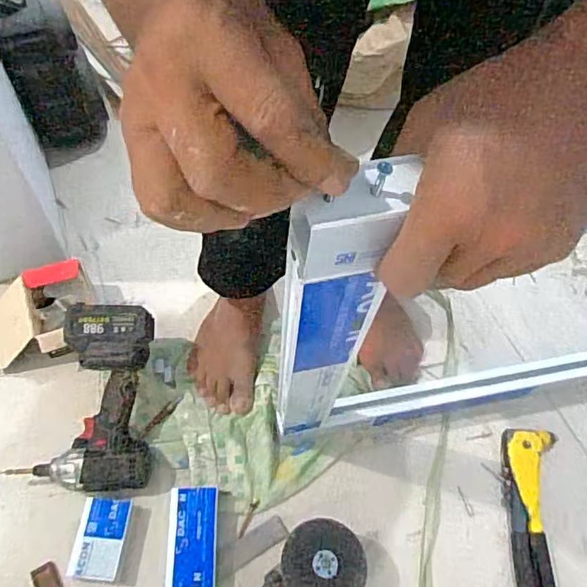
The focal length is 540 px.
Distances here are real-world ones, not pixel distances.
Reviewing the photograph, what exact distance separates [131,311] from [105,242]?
0.263m

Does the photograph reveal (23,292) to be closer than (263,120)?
No

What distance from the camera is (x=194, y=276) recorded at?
918 mm

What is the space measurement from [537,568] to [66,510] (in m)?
0.623

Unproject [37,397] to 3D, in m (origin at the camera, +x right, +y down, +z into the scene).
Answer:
(-0.391, 0.158, 0.810)

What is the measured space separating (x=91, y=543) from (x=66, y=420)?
20.3 cm

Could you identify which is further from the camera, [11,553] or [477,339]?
[477,339]

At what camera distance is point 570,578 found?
712 millimetres

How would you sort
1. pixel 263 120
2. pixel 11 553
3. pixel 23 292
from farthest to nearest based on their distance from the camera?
1. pixel 23 292
2. pixel 11 553
3. pixel 263 120

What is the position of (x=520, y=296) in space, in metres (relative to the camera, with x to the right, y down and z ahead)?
(0.397, 0.005, 0.962)

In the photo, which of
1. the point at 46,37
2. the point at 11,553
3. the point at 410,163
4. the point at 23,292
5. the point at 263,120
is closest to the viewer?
the point at 263,120

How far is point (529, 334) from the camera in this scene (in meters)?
0.932

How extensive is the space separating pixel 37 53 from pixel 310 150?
0.878 meters

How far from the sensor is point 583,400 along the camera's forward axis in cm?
85.1

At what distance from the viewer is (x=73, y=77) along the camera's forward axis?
3.150 feet

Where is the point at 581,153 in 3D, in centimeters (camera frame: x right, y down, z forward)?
(13.8, -6.7, 26.3)

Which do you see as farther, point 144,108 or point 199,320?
point 199,320

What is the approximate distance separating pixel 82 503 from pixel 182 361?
0.235m

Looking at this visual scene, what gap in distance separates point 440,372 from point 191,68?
29.04 inches

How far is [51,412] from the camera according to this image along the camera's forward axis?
802mm

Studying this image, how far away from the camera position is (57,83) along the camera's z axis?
0.943 meters

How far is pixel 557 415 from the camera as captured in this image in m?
0.831

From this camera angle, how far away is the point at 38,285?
2.728 feet
